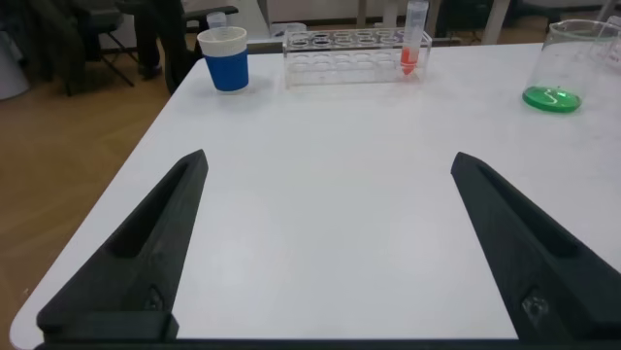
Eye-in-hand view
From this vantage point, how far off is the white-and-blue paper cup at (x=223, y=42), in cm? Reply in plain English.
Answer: From where the picture was taken, the white-and-blue paper cup at (x=223, y=42) is about 46.5 centimetres away.
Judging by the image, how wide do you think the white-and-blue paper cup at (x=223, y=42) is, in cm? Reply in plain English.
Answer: The real-world width of the white-and-blue paper cup at (x=223, y=42) is close to 6.2 centimetres.
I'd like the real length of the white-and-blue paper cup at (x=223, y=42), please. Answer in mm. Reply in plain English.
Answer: A ruler laid along the white-and-blue paper cup at (x=223, y=42) would read about 107 millimetres.
